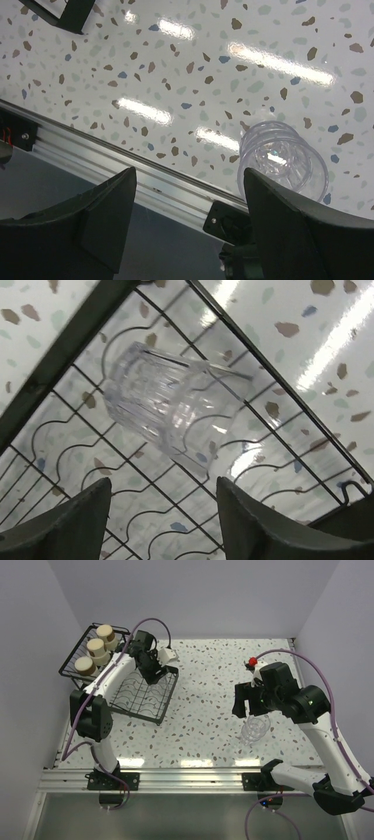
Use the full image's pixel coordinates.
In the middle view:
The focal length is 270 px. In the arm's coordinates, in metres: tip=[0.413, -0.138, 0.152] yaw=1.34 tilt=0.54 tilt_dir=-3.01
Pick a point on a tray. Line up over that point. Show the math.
Tray: at (181, 534)
Spot straight below the gripper: (196, 416)
Error right in the picture ~ -0.014 m
Error up in the picture ~ -0.151 m
Picture right, in the arm's axes = (cos(yaw), sin(yaw)) = (cos(1.34), sin(1.34)) = (0.229, 0.973)
Picture up, in the arm's axes = (-sin(yaw), cos(yaw)) = (-0.973, 0.229)
Move = error right * picture right + error up * picture up = -0.014 * (0.229, 0.973) + (-0.151) * (-0.973, 0.229) = (0.144, -0.048) m
New position = tip + move = (0.413, -0.138) + (0.144, -0.048) = (0.557, -0.186) m
Distance to move = sqrt(0.144**2 + (-0.048)**2) = 0.152 m
Lined up to begin with (within 0.02 m)? 0.152 >= 0.02, so no
